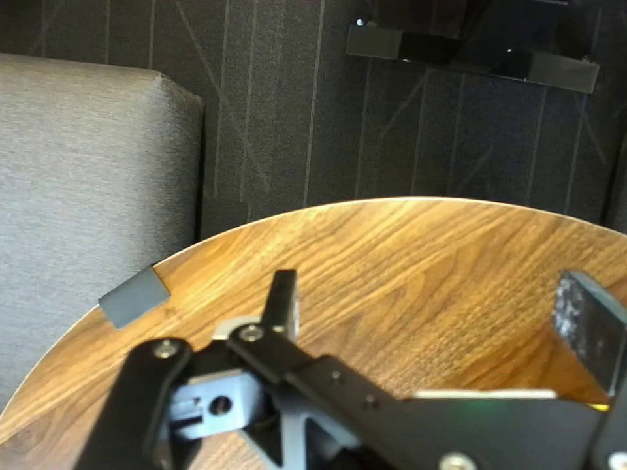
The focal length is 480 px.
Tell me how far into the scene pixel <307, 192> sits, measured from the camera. About 1.407 m from the camera.
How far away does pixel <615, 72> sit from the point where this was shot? The camera is 1.245 m from pixel <615, 72>.
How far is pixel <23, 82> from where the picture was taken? Close to 1.053 m.
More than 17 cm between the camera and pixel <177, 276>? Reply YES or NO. YES
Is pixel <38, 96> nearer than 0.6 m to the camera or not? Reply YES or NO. NO
